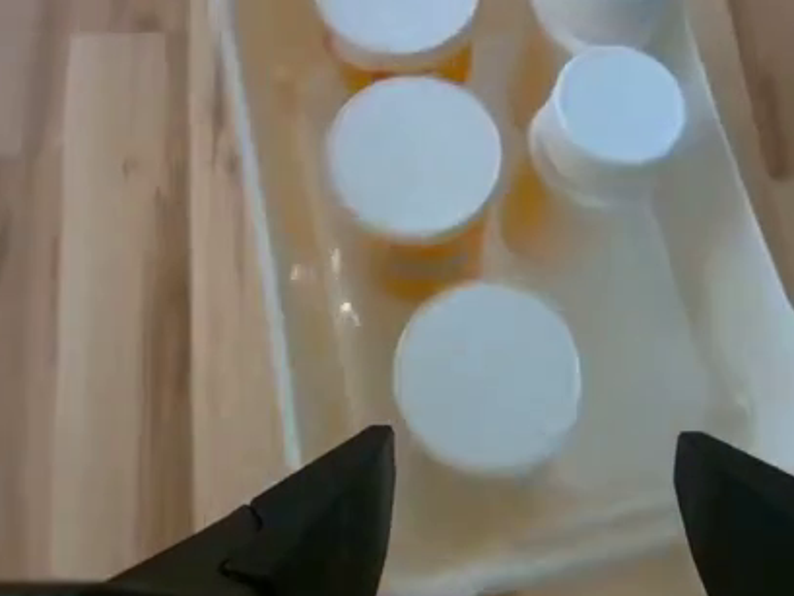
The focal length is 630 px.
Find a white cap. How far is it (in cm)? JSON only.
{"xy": [486, 365], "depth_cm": 15.6}
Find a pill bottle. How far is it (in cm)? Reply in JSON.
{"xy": [395, 37], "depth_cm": 16.9}
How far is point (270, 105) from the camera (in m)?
0.241
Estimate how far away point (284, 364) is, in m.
0.221
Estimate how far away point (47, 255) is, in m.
0.221
